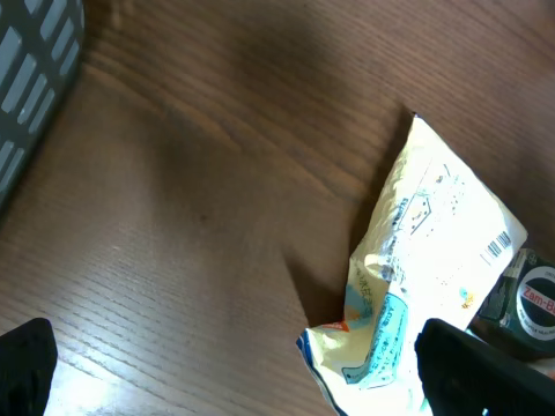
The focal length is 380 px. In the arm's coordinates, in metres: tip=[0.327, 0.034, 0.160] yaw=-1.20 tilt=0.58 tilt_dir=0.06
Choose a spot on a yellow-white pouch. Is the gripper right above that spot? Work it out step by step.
Yellow-white pouch: pixel (444, 237)
Where the gripper would land: (183, 278)
Error right in the picture ~ 0.168 m
Error up in the picture ~ 0.029 m
Picture right, in the arm's axes = (cos(yaw), sin(yaw)) = (cos(-1.20), sin(-1.20)) = (0.362, -0.932)
Picture up, in the arm's axes = (-sin(yaw), cos(yaw)) = (0.932, 0.362)
Move = error right * picture right + error up * picture up = 0.168 * (0.362, -0.932) + 0.029 * (0.932, 0.362) = (0.088, -0.146) m
New position = tip + move = (0.327, 0.034) + (0.088, -0.146) = (0.415, -0.112) m
Length of the move = sqrt(0.088**2 + (-0.146)**2) = 0.170 m
Lined up (within 0.02 m)? 0.170 >= 0.02, so no
